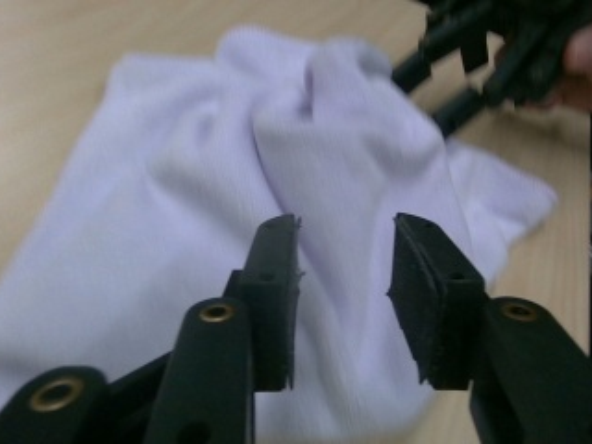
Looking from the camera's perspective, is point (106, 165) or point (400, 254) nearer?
point (400, 254)

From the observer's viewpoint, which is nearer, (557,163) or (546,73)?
(546,73)

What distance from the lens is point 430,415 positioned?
0.173 m

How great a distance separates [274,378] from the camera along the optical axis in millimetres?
76

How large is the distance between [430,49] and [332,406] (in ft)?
0.749

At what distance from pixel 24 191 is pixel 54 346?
9.7cm

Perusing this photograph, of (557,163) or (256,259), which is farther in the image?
(557,163)

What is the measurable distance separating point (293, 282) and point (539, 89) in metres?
0.236

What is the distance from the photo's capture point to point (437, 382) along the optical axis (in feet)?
0.258

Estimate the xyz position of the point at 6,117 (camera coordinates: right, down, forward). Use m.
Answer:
(-0.166, -0.060, 0.233)

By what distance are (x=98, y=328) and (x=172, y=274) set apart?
0.111 ft

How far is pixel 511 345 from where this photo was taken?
60 mm

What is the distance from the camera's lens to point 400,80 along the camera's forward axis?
0.268 m

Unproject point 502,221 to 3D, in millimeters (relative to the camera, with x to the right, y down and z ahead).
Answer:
(132, -1, 253)

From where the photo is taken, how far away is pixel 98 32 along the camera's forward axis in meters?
0.307

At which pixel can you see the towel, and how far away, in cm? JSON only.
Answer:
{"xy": [193, 185], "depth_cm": 19.2}

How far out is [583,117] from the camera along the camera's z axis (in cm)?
37.1

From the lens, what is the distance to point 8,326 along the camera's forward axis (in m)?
0.150
